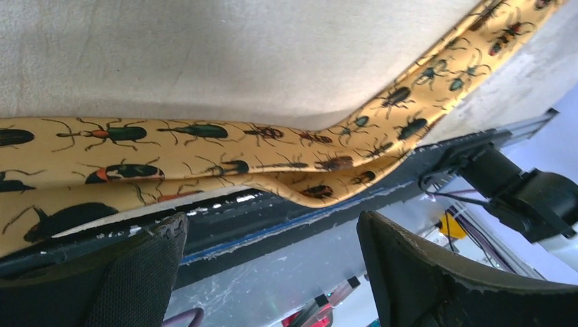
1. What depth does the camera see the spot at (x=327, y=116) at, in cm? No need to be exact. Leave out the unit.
20
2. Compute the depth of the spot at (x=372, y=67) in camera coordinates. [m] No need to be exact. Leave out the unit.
0.18
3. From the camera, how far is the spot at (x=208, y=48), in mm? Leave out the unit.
117
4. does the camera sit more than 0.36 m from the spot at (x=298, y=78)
No
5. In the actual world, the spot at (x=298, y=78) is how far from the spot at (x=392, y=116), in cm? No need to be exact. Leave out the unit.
9
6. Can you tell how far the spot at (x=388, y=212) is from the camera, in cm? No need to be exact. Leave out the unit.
46
